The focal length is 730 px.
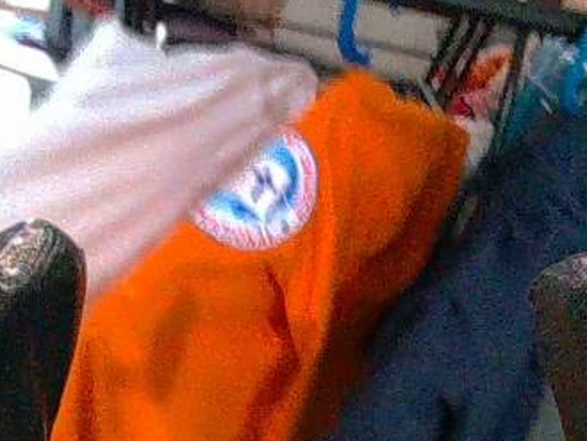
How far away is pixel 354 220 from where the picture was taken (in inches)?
16.03

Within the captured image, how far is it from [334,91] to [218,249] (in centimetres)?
11.4

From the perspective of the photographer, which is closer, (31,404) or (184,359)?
(31,404)

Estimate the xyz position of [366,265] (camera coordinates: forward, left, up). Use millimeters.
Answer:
(435, -43, -27)

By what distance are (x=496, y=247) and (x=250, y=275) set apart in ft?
0.482

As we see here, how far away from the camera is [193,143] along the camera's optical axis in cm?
39.5

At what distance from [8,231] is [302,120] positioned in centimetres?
30.0

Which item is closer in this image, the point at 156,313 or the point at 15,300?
the point at 15,300

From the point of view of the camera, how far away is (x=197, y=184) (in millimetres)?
390

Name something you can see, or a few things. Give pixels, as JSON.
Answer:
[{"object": "blue hanger", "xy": [352, 9]}]

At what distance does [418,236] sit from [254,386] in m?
0.145

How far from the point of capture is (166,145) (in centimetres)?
38.4

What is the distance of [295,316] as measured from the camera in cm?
36.7

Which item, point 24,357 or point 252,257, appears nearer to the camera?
point 24,357

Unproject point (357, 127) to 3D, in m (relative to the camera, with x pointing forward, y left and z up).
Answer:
(0.406, -0.035, 0.050)

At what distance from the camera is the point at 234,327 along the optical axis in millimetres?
359

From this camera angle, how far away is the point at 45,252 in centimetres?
8.8

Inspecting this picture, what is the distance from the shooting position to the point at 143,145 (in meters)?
0.376
